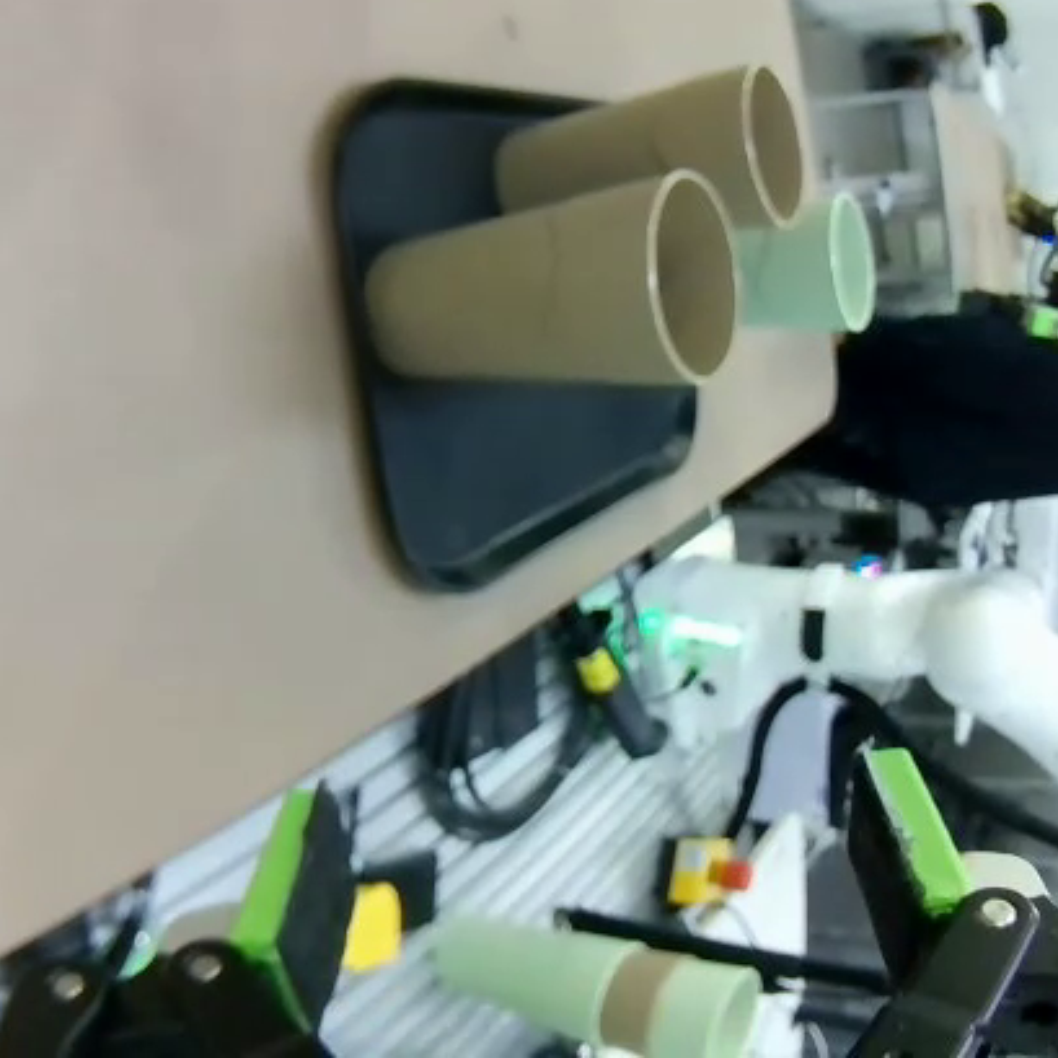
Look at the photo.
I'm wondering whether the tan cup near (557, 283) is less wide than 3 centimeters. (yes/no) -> no
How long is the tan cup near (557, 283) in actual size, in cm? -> My estimate is 17 centimeters.
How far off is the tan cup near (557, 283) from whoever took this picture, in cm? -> Roughly 37 centimeters from the viewpoint.
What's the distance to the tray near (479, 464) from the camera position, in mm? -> I'd estimate 512 millimeters.
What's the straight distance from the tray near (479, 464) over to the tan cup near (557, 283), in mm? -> My estimate is 165 millimeters.
